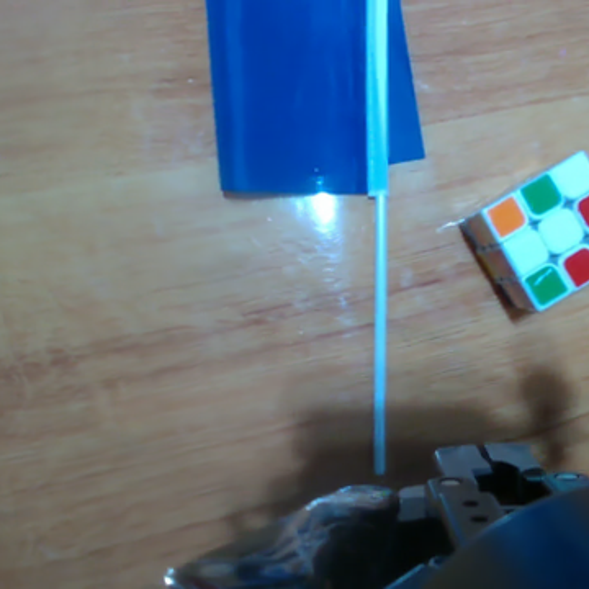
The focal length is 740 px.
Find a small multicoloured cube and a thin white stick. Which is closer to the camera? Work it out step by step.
Small multicoloured cube: pixel (552, 238), depth ≈ 34.2 cm
Thin white stick: pixel (373, 97), depth ≈ 38.9 cm
Comparison: 34.2 < 38.9
Closer to the camera: small multicoloured cube
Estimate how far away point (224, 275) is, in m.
0.391
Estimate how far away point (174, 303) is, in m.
0.390
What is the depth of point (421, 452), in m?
0.399
